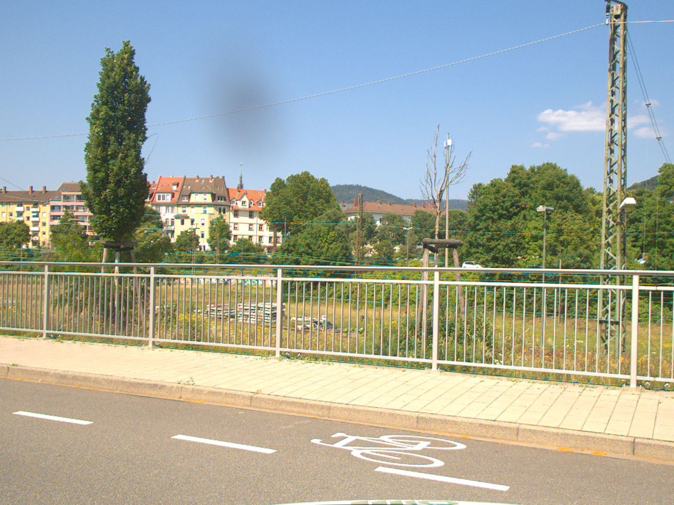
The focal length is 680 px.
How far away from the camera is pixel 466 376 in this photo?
8481 millimetres

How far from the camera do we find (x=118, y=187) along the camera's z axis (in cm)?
1404

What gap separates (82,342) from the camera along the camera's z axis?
12051 millimetres

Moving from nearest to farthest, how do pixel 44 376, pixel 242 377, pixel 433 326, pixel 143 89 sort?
pixel 242 377
pixel 44 376
pixel 433 326
pixel 143 89

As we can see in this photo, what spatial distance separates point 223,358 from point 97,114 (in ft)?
21.4

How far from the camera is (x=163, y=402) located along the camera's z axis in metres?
7.82

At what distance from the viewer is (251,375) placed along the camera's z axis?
8.75 metres

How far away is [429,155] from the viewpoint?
10949 millimetres

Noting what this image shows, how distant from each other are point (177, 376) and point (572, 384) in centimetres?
485

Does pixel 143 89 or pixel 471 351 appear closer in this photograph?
pixel 471 351

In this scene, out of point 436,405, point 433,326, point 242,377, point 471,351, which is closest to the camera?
point 436,405

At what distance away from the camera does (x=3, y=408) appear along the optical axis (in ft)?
24.5

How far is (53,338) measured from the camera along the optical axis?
41.3 feet

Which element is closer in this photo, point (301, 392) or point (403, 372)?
point (301, 392)

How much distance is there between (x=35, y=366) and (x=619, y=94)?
1878 cm

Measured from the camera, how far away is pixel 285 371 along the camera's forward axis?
29.2 ft

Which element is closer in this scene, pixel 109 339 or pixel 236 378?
pixel 236 378

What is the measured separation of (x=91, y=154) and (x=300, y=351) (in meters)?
6.94

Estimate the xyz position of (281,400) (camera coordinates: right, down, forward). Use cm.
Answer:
(-61, 156, 758)

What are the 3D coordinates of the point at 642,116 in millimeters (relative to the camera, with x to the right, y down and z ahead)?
(9613, -4097, 20992)

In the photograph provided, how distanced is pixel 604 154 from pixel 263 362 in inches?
629

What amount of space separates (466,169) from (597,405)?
4.89 m

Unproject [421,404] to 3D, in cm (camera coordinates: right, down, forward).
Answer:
(88, 152, 708)
